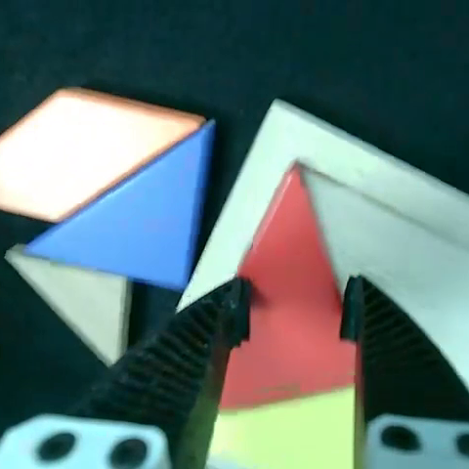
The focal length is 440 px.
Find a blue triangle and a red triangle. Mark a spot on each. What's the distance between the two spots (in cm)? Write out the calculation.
Blue triangle: pixel (143, 230), depth ≈ 12.4 cm
Red triangle: pixel (284, 230), depth ≈ 12.2 cm
Gap in the image plane ≈ 4.0 cm
Depth gap = 12.4 - 12.2 = 0.2 cm
Distance = √(gap in the image plane² + depth gap²) = √(4.0² + 0.2²) = 4.0 cm
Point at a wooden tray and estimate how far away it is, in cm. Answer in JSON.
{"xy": [382, 171], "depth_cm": 11.3}
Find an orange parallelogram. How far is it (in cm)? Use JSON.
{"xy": [70, 147], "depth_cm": 11.7}
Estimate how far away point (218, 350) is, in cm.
10.3
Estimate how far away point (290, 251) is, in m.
0.125
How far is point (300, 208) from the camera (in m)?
0.119
